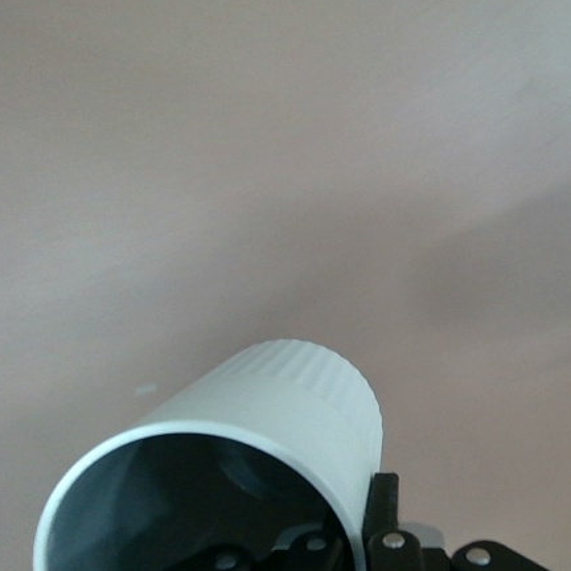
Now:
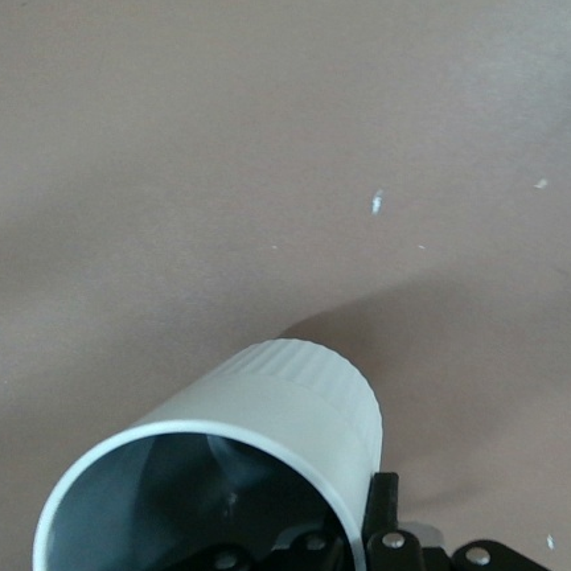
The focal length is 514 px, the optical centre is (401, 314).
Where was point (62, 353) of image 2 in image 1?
out of view
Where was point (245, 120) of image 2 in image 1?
[63, 328]
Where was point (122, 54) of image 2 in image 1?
out of view
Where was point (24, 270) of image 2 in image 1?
out of view
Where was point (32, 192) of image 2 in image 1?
out of view
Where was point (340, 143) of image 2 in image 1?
[122, 345]
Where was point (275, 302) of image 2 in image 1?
[89, 428]
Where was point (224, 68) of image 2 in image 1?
[48, 298]
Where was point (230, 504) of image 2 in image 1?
moved
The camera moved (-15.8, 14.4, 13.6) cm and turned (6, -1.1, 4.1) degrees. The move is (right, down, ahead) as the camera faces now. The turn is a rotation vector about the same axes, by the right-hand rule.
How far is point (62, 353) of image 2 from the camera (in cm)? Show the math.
Match in image 1: out of view, so can't triangulate
Depth ≈ 23.5 cm
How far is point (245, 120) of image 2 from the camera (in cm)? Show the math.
Match in image 1: (63, 328)
Lens distortion: small
Without the rotation = (63, 328) rotated by (-6, 1.1, -4.1) degrees = (77, 406)
Disparity in y = 406 − 120 = 286 px
Pixels from centre = 406 − 314 = 92 px
Depth = (focal length × move down − pixels from centre × move ahead) ÷ disparity = (514 × 14.4 − 92 × 13.6) ÷ 286 = (7401.6 − 1251.2) ÷ 286 = 6150.4 ÷ 286 = 21.5 cm
